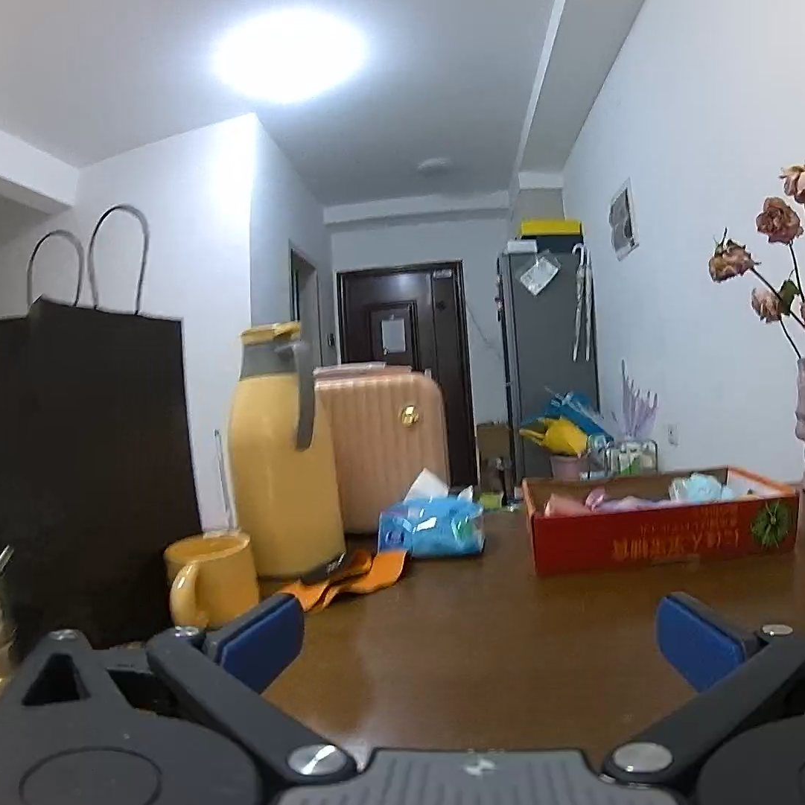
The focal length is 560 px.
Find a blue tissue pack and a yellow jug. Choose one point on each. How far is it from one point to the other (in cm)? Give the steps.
Blue tissue pack: at (431, 527), depth ≈ 70.5 cm
Yellow jug: at (283, 448), depth ≈ 63.9 cm
Offset in the image plane ≈ 20.1 cm
Depth offset = 70.5 − 63.9 = 6.6 cm
Distance = √(offset in the image plane² + depth offset²) = √(20.1² + 6.6²) = 21.2 cm
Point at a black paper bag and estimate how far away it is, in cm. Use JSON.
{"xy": [83, 456], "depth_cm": 39.5}
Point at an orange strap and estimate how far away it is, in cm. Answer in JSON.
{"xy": [346, 578], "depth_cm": 63.7}
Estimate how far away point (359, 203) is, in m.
4.669
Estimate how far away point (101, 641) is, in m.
0.382
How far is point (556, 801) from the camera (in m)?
0.052
